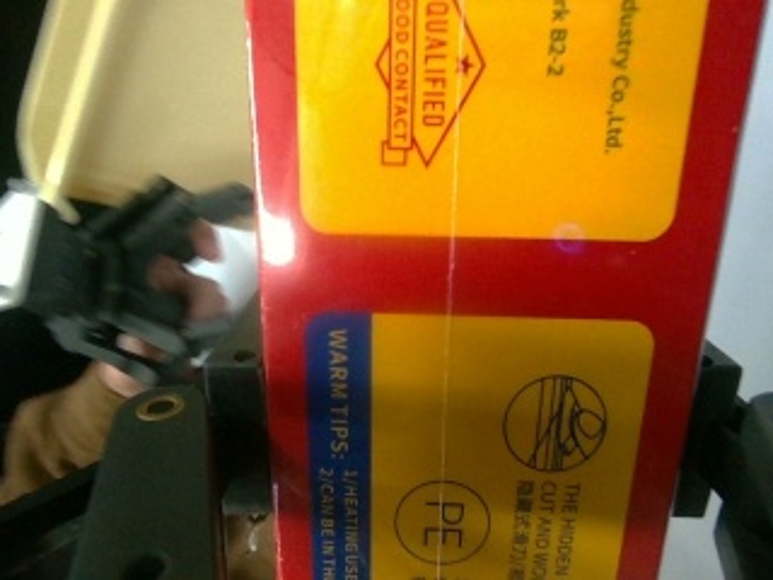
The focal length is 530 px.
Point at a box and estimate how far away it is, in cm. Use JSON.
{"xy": [498, 242], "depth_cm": 6.5}
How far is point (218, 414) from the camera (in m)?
0.08
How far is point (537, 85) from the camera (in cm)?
6.0
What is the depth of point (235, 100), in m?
0.34
